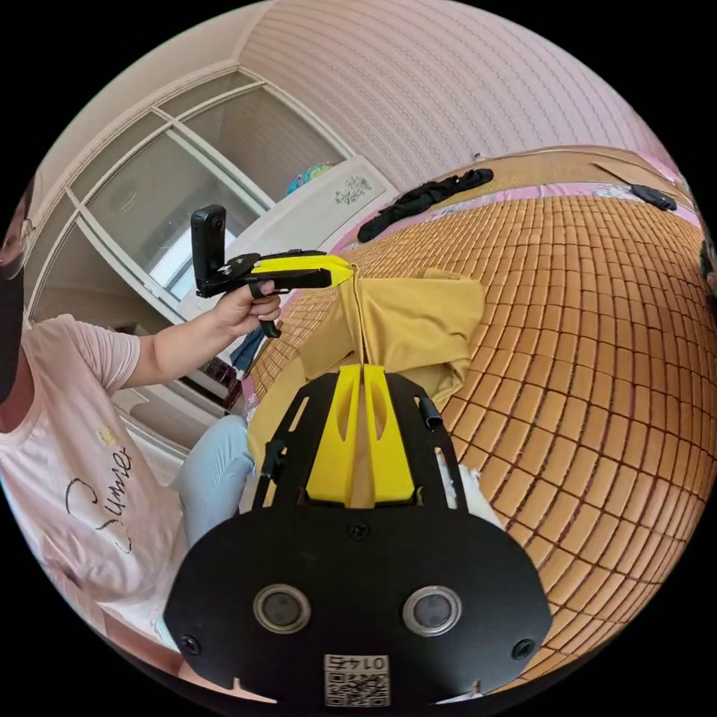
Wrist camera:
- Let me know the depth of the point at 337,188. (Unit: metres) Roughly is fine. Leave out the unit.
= 1.14
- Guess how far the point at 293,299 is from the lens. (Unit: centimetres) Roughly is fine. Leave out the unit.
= 108
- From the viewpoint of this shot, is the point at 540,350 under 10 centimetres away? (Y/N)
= N
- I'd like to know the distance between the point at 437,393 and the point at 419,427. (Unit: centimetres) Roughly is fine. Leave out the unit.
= 15
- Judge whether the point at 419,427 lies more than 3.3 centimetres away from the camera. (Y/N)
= Y
